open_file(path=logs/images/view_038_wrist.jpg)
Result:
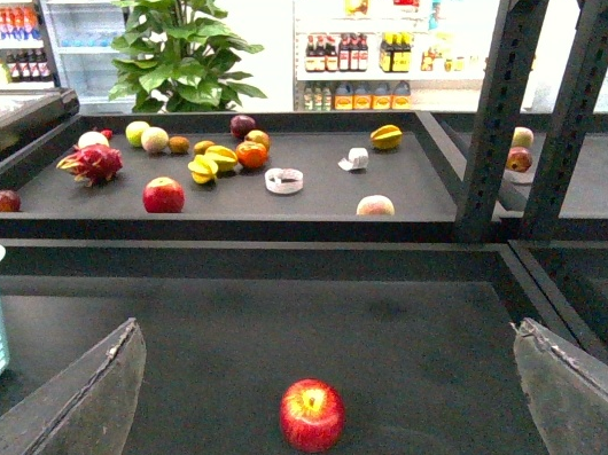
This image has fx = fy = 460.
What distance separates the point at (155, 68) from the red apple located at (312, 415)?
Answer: approx. 2009 millimeters
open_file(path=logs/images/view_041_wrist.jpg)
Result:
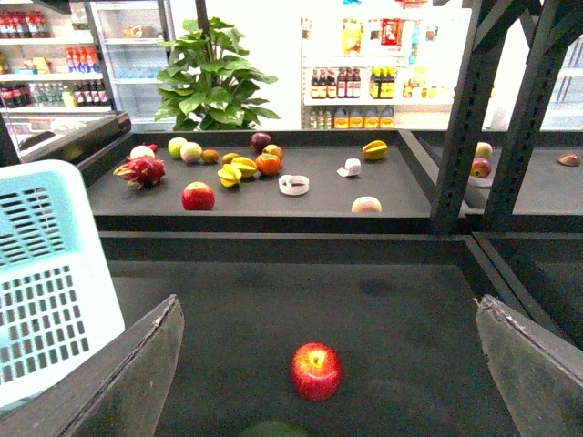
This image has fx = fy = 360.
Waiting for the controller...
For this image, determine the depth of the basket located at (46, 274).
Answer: approx. 513 millimeters
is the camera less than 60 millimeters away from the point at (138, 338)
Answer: no
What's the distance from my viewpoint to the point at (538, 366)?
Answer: approx. 76 millimeters
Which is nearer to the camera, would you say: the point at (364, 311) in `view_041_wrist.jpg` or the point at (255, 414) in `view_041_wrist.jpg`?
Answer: the point at (255, 414) in `view_041_wrist.jpg`
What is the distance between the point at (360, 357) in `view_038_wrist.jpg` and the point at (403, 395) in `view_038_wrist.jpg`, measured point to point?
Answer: approx. 84 millimeters
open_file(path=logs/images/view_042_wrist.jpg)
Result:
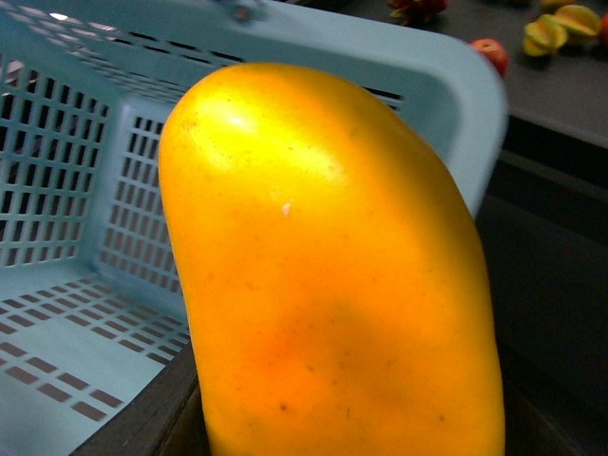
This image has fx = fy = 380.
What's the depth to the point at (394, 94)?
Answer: approx. 183 millimeters
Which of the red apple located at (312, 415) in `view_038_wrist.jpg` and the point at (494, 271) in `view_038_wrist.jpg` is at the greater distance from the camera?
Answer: the point at (494, 271) in `view_038_wrist.jpg`
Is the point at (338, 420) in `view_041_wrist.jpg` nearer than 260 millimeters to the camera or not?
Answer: no
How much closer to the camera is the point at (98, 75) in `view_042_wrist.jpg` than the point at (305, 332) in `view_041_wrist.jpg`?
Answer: 318 millimeters
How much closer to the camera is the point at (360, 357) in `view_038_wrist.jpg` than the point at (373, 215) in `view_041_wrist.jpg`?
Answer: 212 millimeters
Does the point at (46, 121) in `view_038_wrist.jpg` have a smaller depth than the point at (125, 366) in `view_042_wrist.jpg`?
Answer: no
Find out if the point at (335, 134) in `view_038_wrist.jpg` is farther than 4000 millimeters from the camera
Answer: no
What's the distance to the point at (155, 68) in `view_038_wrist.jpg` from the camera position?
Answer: approx. 2127 millimeters
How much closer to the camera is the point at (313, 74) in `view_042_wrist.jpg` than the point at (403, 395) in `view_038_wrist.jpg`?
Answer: 552 millimeters
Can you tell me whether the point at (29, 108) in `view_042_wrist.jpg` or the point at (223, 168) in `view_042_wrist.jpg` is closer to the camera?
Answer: the point at (223, 168) in `view_042_wrist.jpg`
